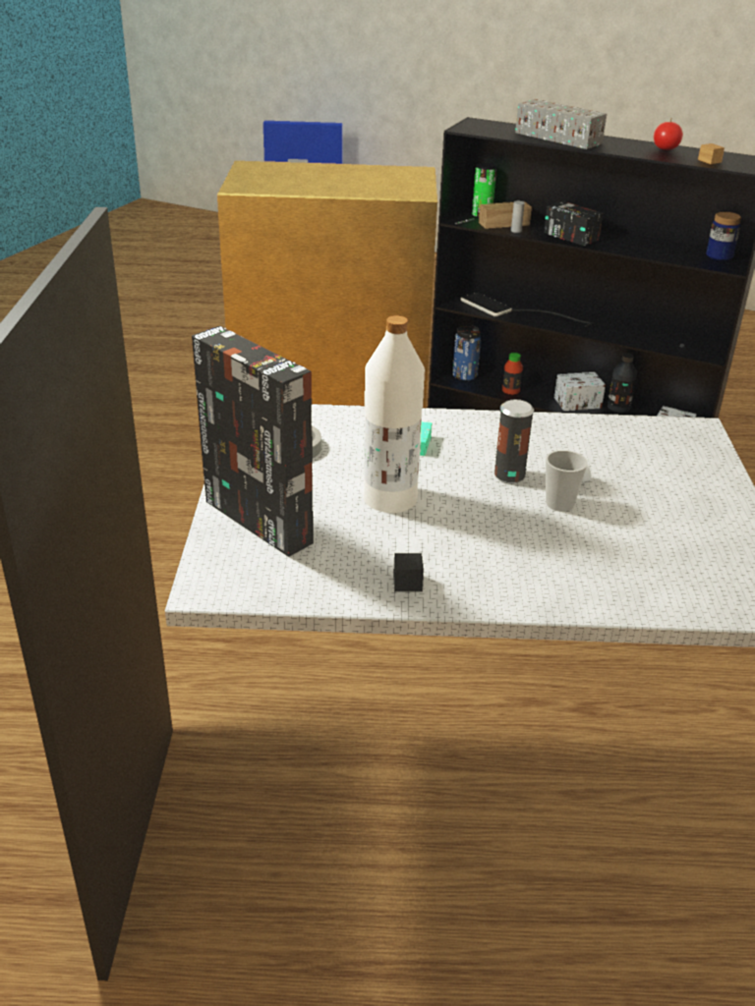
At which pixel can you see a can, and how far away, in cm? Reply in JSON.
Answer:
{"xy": [513, 441], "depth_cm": 163.9}

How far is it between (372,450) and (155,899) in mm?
1097

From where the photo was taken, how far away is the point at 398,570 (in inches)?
55.99

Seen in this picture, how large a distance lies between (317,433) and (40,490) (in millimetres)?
509

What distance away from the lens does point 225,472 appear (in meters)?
1.538

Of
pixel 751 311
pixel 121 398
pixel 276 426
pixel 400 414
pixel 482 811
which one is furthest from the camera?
pixel 751 311

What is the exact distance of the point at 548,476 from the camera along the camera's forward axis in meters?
1.601

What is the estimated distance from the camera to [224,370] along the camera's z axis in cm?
143.1

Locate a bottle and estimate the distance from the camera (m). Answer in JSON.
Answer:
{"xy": [392, 421], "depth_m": 1.516}

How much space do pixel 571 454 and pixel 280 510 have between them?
19.10 inches

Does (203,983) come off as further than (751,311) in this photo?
No

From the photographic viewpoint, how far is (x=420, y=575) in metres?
1.428

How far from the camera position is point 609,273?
8.853 feet

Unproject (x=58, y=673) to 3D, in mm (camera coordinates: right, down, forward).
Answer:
(-486, 260, 1539)

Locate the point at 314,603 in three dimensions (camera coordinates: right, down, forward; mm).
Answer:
(-89, 141, 1418)

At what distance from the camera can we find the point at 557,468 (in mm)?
1634

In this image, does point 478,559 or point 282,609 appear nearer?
point 282,609

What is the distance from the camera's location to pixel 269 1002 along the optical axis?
186.8cm

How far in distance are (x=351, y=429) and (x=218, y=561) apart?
0.440 metres
